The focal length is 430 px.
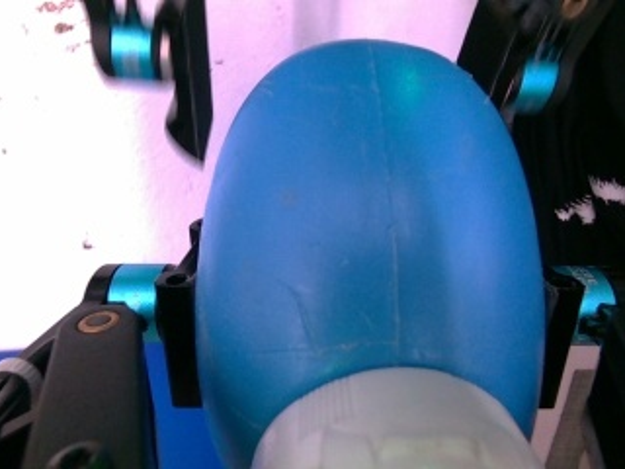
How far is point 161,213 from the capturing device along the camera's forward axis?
28.8cm

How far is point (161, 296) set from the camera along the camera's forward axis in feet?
0.271

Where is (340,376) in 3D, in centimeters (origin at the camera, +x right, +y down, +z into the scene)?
(0.4, 2.1, 6.1)

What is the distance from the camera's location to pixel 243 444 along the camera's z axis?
0.067 metres

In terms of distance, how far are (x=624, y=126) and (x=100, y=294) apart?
0.366m

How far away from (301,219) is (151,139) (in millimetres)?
233

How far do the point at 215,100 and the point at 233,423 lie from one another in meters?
0.231

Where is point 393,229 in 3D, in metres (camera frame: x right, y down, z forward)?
(0.013, -0.001, 0.066)

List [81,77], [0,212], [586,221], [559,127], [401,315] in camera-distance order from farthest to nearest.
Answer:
[586,221]
[559,127]
[0,212]
[81,77]
[401,315]

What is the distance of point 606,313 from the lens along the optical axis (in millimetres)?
80

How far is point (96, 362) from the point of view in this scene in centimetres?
6.3

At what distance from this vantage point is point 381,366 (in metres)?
0.062

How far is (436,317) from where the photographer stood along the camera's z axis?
0.064 metres

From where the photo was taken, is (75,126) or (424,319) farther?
(75,126)

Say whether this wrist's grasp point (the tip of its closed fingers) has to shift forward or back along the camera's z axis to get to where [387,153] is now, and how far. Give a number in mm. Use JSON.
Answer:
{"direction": "back", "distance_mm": 44}

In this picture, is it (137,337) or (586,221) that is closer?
(137,337)

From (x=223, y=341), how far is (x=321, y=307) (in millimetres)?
18

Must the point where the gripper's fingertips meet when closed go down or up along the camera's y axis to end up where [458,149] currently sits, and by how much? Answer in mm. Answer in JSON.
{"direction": "up", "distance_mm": 22}

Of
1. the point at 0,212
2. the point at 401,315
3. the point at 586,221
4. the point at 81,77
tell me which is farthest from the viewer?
the point at 586,221

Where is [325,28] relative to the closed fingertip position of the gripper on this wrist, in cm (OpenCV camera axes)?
(-0.2, -13.0, 13.8)

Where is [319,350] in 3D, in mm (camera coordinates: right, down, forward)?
(1, 17, 63)

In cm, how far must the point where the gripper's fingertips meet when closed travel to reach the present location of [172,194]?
20.2

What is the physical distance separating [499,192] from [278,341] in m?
0.044

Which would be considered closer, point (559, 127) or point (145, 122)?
point (145, 122)

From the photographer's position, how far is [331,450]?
49 millimetres

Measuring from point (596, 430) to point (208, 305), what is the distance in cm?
6.9

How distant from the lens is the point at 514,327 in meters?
0.068
